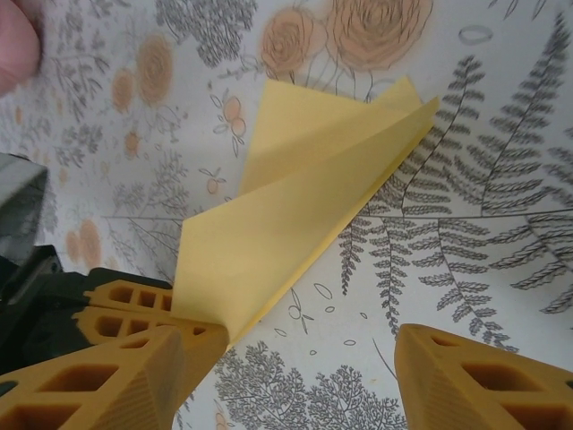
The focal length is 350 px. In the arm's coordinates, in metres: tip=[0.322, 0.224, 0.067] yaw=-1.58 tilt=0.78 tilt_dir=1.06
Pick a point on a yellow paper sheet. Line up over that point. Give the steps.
Yellow paper sheet: at (313, 172)
Where the gripper would land: (382, 291)
Error right in the picture ≈ -0.019 m
Error up in the picture ≈ 0.046 m
Picture right, in the arm's axes = (cos(yaw), sin(yaw)) = (cos(-1.58), sin(-1.58)) = (-0.009, -1.000)
Picture up, in the arm's axes = (-sin(yaw), cos(yaw)) = (1.000, -0.009)
Move = error right · picture right + error up · picture up = -0.019 · (-0.009, -1.000) + 0.046 · (1.000, -0.009) = (0.046, 0.019) m
Goal = tip + move = (0.322, 0.224) + (0.046, 0.019) = (0.368, 0.243) m
Length of the move = √(0.046² + 0.019²) = 0.050 m
Lined up before the move (within 0.02 m)? 0.050 ≥ 0.02, so no
